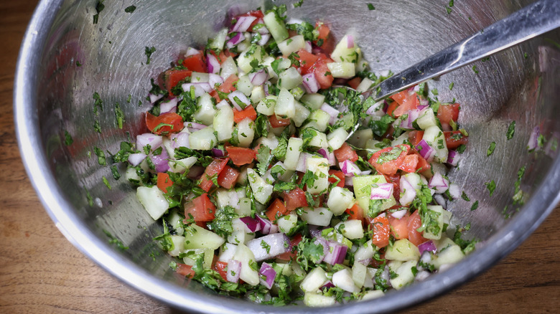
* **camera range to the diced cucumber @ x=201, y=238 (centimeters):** 27
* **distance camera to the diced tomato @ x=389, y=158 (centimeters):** 28
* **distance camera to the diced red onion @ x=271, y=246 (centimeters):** 27
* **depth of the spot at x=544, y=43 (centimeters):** 25
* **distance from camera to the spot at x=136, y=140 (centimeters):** 30
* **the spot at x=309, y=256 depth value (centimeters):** 27
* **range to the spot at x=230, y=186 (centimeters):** 29
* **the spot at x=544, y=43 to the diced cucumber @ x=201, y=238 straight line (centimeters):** 17
